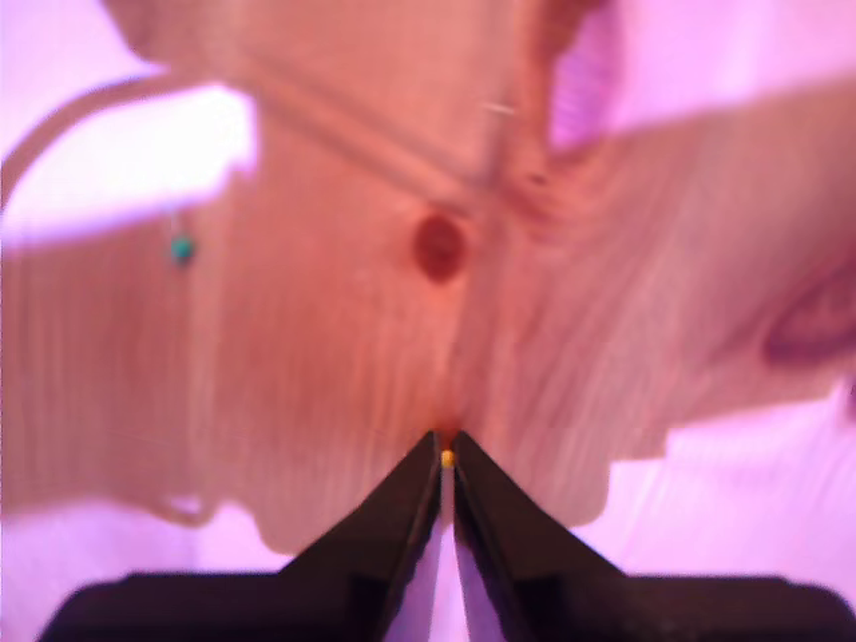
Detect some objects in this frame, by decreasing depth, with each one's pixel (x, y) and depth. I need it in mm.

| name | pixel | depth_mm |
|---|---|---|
| wooden board | [545, 232] | 119 |
| green push pin | [182, 249] | 111 |

